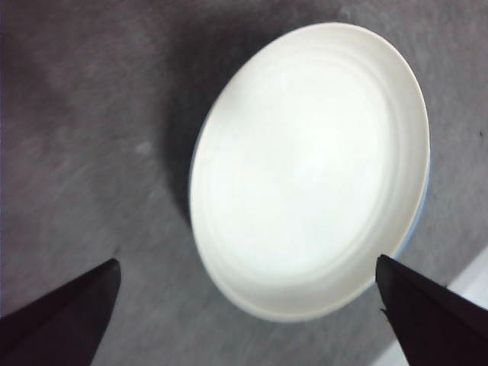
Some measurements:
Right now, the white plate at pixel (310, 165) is 6 inches from the gripper tips.
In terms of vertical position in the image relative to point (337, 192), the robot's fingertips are further down.
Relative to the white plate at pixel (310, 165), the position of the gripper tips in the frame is lower.
